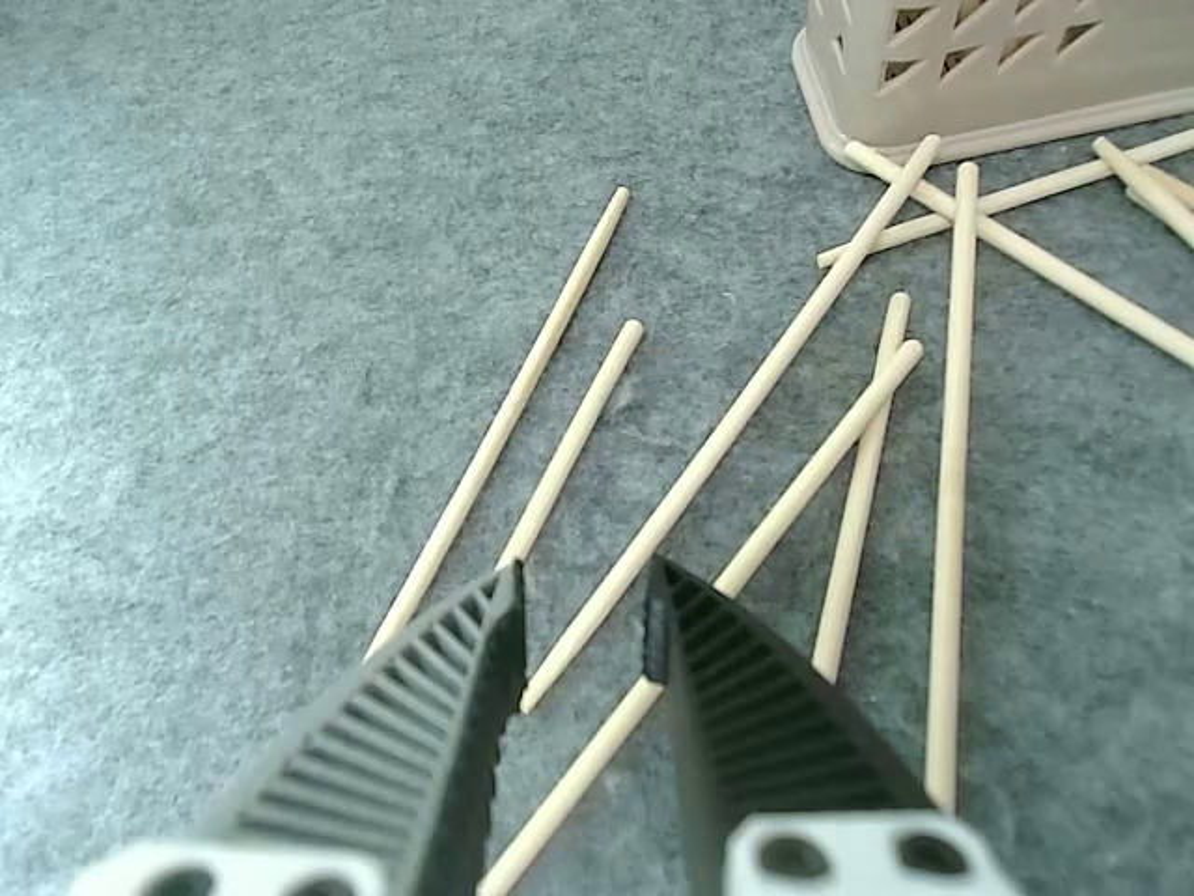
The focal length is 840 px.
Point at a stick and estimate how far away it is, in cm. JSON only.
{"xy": [780, 355], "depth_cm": 22.6}
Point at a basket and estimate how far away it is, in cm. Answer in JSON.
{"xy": [993, 75], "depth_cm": 22.9}
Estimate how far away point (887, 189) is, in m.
0.253
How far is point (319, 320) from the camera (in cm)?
26.3
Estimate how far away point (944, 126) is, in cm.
24.3
